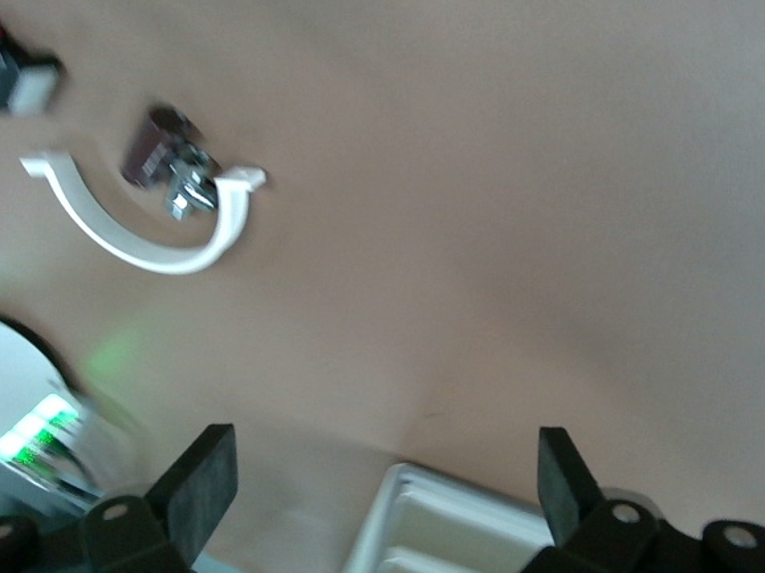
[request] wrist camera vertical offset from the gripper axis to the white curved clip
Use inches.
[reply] 4.6 in up
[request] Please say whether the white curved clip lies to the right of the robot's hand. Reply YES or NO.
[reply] NO
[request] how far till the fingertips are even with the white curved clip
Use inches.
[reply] about 9.7 in
